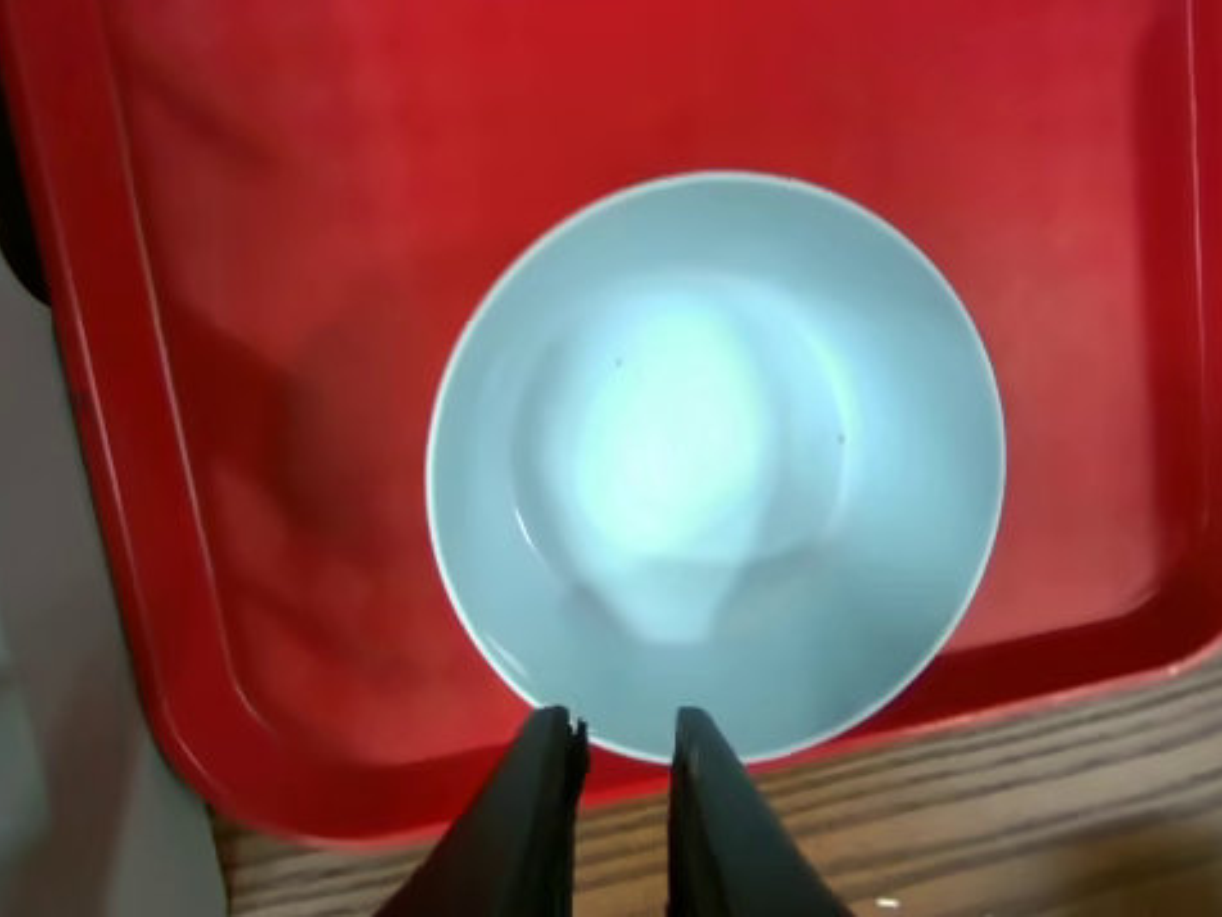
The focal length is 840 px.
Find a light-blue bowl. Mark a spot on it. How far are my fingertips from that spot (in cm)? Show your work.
Where the fingertips would meet: at (618, 750), depth ≈ 9.5 cm
Light-blue bowl: at (714, 445), depth ≈ 21.3 cm
Forward = object depth − fingertip depth = 21.3 − 9.5 = 11.8 cm
Right of the fingertips ≈ 2.3 cm
Down from the fingertips ≈ -3.6 cm
Total distance = √(forward² + right² + down²) = √(11.8² + 2.3² + (-3.6)²) = 12.5 cm
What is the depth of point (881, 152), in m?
0.214
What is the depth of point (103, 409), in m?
0.177
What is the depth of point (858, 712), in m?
0.175
